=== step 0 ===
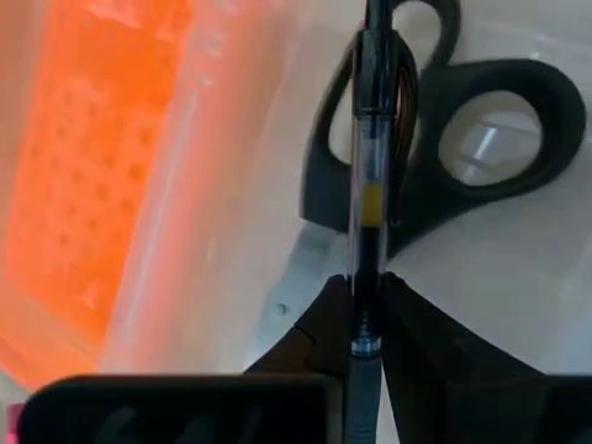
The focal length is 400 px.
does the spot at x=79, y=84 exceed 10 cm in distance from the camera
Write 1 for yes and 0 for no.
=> 1
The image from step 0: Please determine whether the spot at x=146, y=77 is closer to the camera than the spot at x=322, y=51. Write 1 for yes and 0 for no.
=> 0
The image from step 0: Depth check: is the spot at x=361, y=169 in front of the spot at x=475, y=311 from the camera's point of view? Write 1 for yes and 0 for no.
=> 1
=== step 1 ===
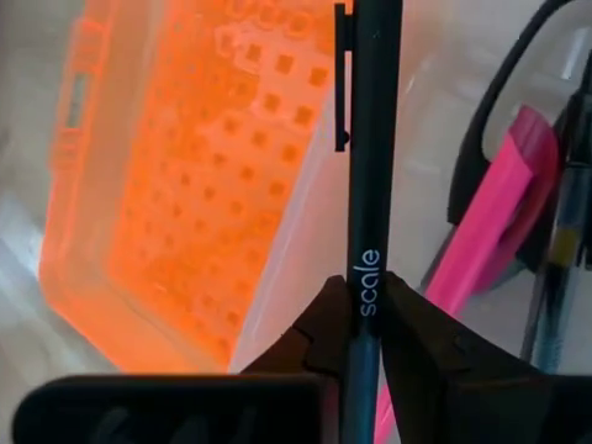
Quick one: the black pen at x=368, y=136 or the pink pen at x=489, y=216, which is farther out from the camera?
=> pink pen
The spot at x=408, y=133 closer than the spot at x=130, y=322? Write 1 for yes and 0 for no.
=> 1
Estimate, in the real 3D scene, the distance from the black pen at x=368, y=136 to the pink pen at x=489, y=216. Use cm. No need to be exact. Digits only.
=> 5
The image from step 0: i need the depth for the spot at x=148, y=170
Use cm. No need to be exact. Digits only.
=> 18
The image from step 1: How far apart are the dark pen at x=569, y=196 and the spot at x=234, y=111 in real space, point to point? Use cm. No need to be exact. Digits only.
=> 14
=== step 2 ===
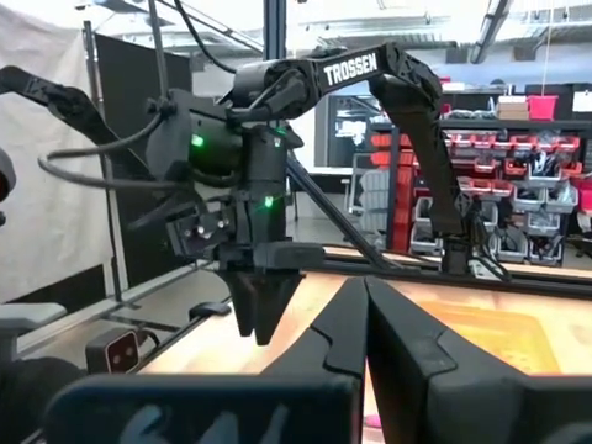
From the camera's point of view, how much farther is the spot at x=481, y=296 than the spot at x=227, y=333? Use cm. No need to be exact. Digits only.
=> 11
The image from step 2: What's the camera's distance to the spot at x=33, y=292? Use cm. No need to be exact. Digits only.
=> 224
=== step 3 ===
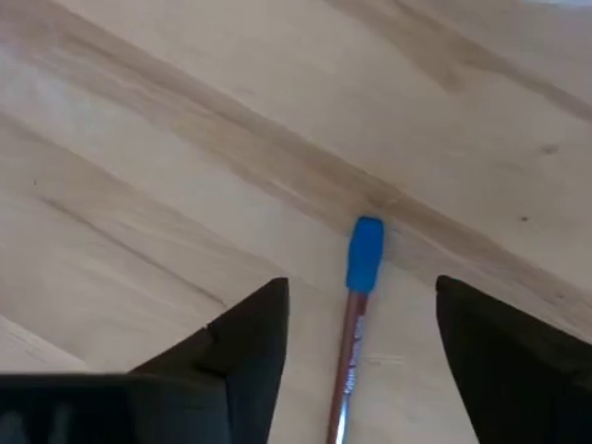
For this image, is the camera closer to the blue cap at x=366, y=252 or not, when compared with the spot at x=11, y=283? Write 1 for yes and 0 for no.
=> 1
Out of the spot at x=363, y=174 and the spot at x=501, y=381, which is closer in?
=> spot at x=501, y=381
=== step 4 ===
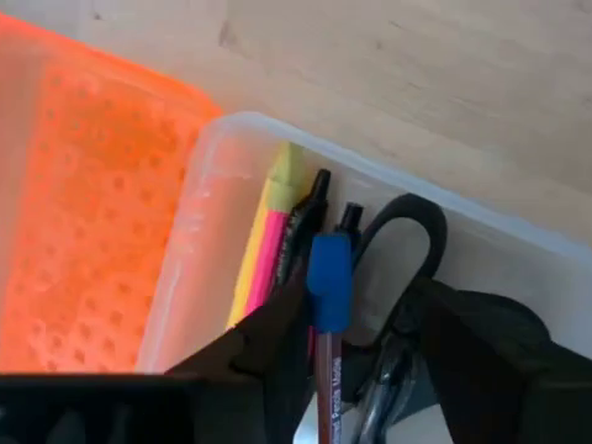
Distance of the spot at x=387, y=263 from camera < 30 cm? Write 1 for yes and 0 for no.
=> 1
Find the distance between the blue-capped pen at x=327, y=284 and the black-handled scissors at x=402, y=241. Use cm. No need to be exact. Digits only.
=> 5
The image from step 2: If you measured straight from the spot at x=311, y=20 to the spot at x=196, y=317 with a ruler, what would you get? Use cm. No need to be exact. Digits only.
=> 502
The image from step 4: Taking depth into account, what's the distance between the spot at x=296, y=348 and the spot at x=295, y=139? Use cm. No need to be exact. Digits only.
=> 9
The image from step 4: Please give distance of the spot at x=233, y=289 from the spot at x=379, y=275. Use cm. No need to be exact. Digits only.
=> 6
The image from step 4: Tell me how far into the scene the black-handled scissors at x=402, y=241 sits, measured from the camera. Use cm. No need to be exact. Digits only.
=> 13
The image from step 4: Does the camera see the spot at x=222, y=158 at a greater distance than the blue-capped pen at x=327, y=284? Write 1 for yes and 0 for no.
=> 1
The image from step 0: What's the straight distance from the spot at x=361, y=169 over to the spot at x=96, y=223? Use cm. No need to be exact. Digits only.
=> 16
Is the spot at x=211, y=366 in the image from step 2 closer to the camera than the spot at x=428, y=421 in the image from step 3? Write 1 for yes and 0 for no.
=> 0
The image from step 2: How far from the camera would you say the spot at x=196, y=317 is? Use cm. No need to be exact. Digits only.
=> 61
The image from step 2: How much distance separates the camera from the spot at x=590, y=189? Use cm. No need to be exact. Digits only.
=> 207
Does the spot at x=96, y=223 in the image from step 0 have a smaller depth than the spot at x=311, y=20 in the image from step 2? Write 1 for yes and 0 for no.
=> 1
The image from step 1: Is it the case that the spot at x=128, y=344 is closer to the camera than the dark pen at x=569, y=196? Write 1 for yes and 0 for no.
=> 0
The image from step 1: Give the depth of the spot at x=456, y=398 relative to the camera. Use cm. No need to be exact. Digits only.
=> 5
